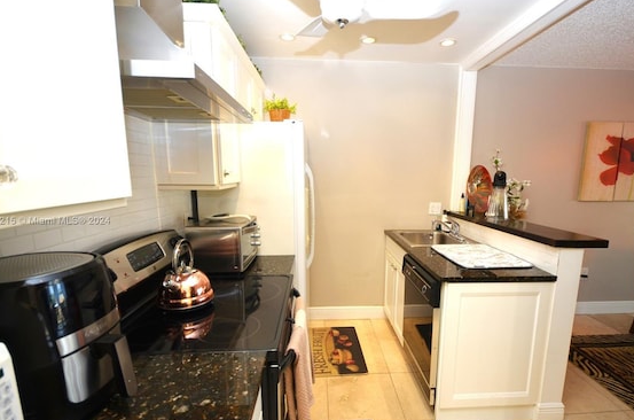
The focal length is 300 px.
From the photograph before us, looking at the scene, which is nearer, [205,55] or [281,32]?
[205,55]

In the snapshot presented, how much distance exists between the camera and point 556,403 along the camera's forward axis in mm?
1678

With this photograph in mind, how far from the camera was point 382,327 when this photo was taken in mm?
2868

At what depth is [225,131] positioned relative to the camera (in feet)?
5.73

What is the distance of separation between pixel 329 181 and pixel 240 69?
1317 mm

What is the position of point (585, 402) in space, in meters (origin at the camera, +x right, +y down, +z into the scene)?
(1.78, 1.27, 1.84)

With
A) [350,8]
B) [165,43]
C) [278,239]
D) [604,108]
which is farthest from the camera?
[604,108]

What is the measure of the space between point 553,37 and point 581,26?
19 centimetres

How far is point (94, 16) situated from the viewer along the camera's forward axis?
0.70 metres

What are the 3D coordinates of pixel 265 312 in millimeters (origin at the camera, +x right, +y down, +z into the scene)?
(-218, 444, 1273)

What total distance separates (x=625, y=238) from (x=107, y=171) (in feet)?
14.2

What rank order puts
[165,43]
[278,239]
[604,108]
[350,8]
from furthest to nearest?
[604,108]
[278,239]
[350,8]
[165,43]

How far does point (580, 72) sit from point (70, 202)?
396 cm

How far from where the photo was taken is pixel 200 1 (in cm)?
151

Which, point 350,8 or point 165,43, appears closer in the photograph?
point 165,43

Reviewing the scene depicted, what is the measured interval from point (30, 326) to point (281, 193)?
1.56 m

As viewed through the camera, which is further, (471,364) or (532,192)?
(532,192)

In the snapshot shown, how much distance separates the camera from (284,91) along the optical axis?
9.24 ft

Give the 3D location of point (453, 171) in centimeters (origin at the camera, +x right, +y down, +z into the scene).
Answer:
(136, -37, 290)

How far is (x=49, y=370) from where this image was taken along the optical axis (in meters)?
0.63

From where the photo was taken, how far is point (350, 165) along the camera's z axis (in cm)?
290

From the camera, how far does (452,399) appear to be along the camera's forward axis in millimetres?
1675

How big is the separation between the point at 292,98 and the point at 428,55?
1.25 metres
